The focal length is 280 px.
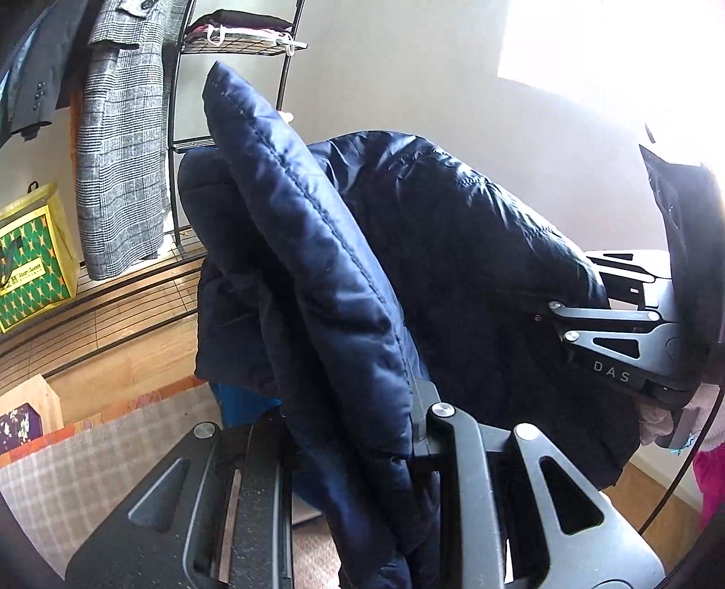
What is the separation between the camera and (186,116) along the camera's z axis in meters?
0.728

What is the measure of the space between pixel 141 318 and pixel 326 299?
3.304 feet

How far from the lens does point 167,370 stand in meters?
0.630

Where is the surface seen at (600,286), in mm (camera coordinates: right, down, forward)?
(144, -2, 126)

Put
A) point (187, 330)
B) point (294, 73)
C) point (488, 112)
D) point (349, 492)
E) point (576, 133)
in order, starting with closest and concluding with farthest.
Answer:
point (349, 492) < point (576, 133) < point (488, 112) < point (187, 330) < point (294, 73)

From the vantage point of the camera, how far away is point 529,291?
147mm

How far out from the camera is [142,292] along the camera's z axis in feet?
2.668

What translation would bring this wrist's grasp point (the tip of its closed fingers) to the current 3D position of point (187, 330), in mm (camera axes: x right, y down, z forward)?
(-562, 99, 629)

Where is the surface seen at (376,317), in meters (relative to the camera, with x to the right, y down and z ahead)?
(0.003, 0.007, 0.072)

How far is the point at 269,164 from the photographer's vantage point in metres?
0.065

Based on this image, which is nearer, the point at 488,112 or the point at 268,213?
the point at 268,213

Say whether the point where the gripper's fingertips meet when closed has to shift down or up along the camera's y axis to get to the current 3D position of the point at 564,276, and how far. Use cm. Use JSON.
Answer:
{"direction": "up", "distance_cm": 4.2}

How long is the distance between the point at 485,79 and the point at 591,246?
1.774 ft

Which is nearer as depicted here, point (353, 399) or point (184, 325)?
point (353, 399)

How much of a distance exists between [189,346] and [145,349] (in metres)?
0.155

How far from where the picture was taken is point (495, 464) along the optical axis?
63 mm

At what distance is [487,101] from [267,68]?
0.824m

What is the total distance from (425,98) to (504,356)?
0.841 meters

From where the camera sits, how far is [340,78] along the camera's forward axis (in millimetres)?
844

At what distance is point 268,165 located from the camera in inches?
2.54

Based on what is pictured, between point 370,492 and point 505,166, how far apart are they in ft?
2.614

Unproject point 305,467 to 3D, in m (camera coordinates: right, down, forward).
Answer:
(-0.017, 0.052, 0.068)

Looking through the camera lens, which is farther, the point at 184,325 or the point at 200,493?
the point at 184,325

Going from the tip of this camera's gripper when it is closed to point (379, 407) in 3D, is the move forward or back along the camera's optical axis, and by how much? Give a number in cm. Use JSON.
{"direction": "back", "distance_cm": 6.2}

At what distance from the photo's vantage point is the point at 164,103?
1.300 feet

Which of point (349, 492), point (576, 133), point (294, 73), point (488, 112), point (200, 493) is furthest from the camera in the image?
point (294, 73)

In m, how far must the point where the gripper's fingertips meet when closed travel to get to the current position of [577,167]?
0.747
